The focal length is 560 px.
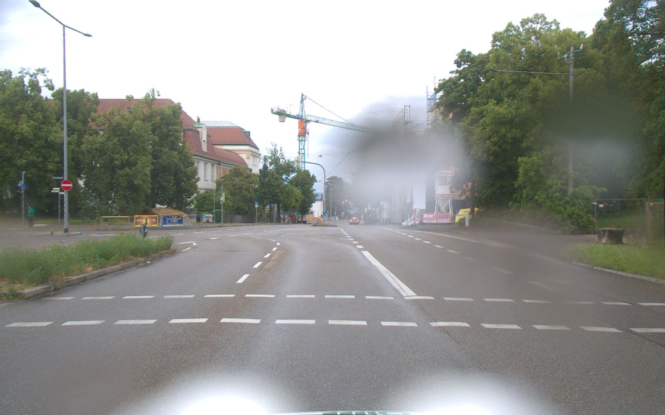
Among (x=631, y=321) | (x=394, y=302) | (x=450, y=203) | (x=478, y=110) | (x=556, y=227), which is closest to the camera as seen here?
(x=631, y=321)

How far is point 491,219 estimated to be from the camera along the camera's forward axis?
4493 cm

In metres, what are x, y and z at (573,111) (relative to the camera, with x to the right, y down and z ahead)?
(14.41, -5.45, 34.30)

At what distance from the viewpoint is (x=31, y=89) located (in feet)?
167

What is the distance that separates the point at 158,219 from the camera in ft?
151

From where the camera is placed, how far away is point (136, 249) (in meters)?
16.2

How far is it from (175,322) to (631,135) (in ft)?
61.8

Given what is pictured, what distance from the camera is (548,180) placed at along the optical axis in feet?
114

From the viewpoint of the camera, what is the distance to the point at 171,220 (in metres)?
47.0

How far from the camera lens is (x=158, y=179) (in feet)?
189

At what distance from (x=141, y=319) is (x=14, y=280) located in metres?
4.23

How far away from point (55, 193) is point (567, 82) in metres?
44.8

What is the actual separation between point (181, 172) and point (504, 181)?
115ft

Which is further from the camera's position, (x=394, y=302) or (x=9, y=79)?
(x=9, y=79)

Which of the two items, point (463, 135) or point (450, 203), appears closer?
point (463, 135)

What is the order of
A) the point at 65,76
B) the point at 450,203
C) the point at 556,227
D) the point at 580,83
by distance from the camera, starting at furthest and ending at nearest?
1. the point at 450,203
2. the point at 580,83
3. the point at 556,227
4. the point at 65,76

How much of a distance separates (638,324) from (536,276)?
227 inches

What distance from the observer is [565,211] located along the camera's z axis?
33383 mm

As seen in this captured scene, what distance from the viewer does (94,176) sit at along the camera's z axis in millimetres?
57556

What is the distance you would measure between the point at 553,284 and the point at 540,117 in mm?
27080

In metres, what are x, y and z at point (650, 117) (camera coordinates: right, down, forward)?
(11.00, -2.92, 19.69)

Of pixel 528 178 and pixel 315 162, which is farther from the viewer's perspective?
pixel 315 162

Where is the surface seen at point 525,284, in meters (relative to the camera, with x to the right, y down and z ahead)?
(4.05, 1.67, 12.11)
